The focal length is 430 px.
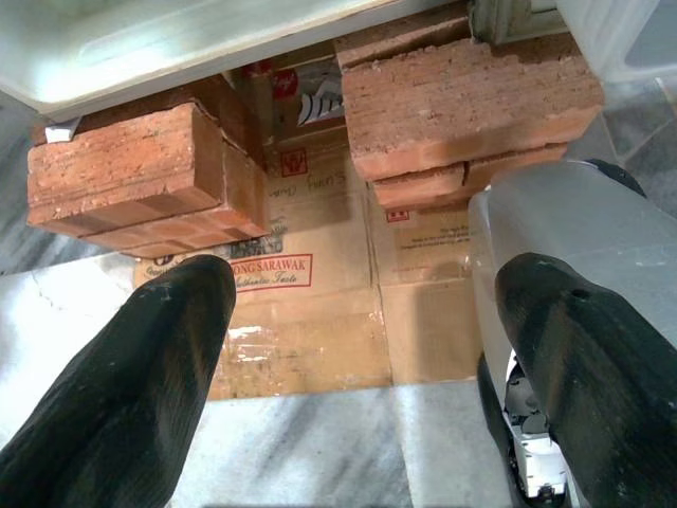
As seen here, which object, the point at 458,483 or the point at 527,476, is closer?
the point at 527,476

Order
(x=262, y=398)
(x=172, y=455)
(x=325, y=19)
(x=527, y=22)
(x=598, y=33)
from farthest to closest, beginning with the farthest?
(x=262, y=398) → (x=325, y=19) → (x=527, y=22) → (x=598, y=33) → (x=172, y=455)

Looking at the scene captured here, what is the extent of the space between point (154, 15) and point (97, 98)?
0.319 feet

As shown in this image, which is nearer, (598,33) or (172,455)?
(172,455)

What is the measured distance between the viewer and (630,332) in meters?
0.064

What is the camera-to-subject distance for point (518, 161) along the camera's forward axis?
0.423 m

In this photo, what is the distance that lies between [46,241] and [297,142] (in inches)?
17.62

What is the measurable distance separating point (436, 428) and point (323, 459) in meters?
0.149

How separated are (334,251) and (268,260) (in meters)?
0.097

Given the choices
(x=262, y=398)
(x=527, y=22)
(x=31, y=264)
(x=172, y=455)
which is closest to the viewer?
(x=172, y=455)

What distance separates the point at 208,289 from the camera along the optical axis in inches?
3.35

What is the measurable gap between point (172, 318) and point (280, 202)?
56.1 centimetres

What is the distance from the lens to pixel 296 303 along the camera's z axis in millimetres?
588

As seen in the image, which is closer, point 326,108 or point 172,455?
point 172,455

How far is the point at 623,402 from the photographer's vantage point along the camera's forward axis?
0.059m

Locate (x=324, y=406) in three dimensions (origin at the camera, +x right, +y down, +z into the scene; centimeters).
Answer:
(-1.9, 19.8, 55.5)

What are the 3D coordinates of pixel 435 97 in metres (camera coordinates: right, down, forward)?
(0.083, -0.134, 0.371)

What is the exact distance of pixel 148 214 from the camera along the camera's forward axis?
18.93 inches

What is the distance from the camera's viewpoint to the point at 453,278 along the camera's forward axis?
1.778 ft

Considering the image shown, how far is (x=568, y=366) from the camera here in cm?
7.2

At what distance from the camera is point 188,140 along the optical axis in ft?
1.428

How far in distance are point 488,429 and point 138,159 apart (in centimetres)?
49.2

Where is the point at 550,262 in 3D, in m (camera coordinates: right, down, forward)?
(0.046, 0.002, 0.092)
